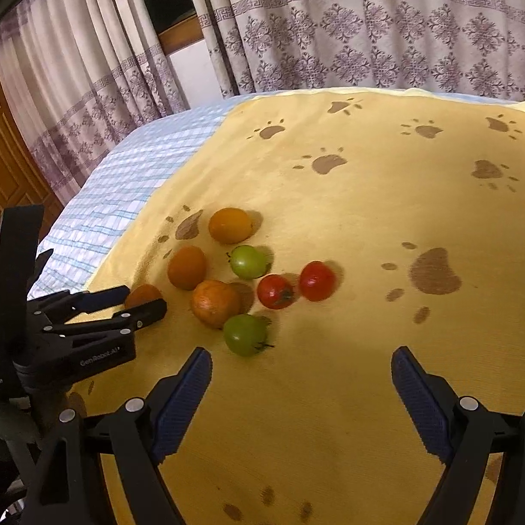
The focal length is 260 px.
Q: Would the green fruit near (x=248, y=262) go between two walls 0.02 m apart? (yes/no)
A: no
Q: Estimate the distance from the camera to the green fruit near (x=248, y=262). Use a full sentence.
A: The camera sees the green fruit near (x=248, y=262) at a depth of 0.210 m.
